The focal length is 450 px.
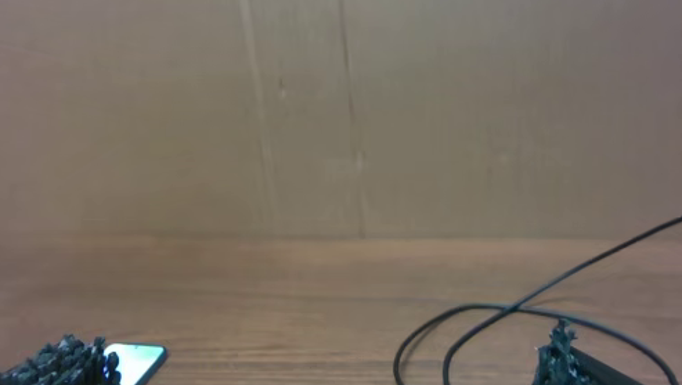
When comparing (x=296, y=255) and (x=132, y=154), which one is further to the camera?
(x=132, y=154)

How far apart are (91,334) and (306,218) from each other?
0.33 metres

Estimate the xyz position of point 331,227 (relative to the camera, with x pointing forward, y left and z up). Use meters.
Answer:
(0.687, 0.015, -0.054)

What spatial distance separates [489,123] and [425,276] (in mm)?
210

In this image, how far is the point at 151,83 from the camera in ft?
2.27

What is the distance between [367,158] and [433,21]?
0.644 ft

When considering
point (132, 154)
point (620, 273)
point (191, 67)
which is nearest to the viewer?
point (620, 273)

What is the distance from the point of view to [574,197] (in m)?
0.58

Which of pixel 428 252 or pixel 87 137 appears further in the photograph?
pixel 87 137

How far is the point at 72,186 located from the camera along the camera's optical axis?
80.3 centimetres

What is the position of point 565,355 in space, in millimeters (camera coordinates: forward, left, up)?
(87, -43, -31)

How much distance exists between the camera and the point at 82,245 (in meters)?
0.78

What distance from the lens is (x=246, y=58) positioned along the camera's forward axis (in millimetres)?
636

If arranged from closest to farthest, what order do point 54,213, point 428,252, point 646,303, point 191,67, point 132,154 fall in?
point 646,303 < point 428,252 < point 191,67 < point 132,154 < point 54,213

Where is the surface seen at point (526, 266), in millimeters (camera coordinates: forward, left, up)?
(544, -222, -89)

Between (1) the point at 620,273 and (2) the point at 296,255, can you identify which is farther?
(2) the point at 296,255

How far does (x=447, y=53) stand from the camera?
1.857 feet

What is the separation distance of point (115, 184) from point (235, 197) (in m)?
0.24

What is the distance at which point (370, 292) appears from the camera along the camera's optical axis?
0.53 meters

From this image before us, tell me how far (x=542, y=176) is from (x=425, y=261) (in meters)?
0.18

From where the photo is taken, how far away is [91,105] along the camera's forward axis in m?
0.73

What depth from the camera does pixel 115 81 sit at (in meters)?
0.71

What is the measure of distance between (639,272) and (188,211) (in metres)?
0.64
